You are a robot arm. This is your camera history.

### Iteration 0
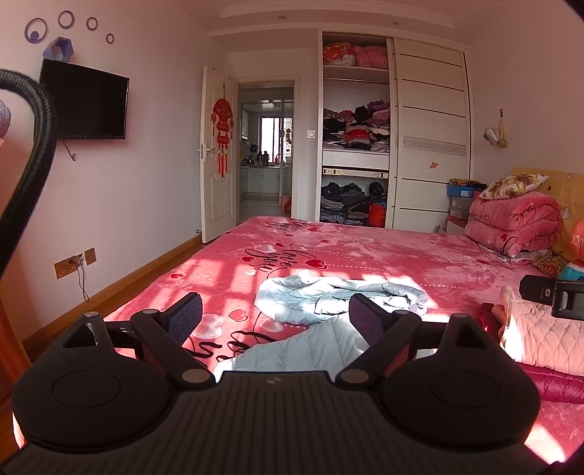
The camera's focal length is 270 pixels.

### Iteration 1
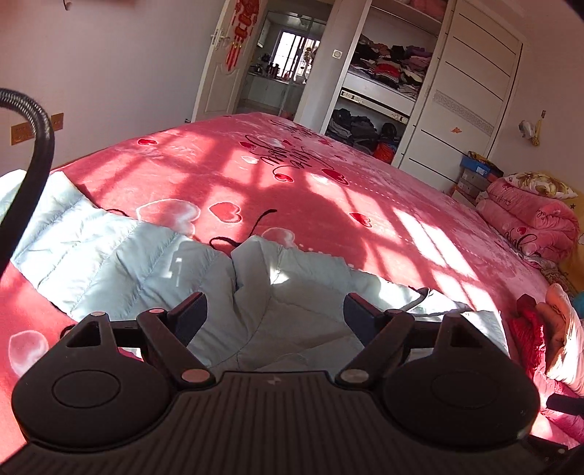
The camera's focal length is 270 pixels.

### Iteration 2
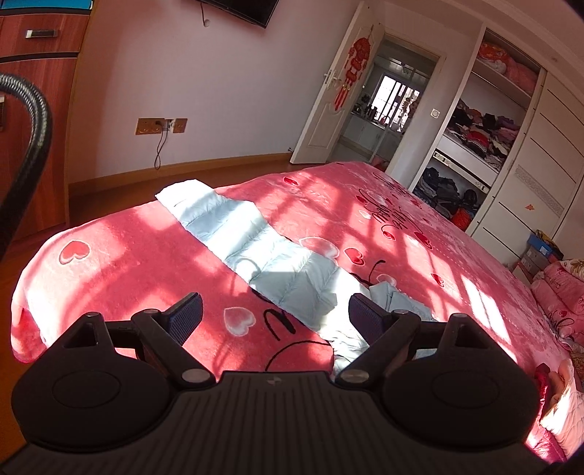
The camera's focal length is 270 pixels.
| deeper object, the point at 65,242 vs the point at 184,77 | point at 184,77 |
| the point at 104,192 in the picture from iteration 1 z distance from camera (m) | 0.32 |
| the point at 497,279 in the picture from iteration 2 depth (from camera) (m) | 0.89 |
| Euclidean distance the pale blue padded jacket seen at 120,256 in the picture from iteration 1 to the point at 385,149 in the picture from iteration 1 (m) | 2.32 |
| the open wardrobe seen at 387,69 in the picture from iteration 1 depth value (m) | 1.88 |
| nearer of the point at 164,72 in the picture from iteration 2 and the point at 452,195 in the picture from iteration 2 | point at 164,72 in the picture from iteration 2 |
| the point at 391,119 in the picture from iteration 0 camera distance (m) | 1.96 |
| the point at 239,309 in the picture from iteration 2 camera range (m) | 0.32 |
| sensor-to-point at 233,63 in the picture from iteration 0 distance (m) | 2.40 |
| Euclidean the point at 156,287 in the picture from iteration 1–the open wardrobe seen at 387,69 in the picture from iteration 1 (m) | 2.43 |
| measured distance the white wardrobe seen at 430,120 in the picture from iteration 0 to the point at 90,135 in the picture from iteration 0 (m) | 2.32 |
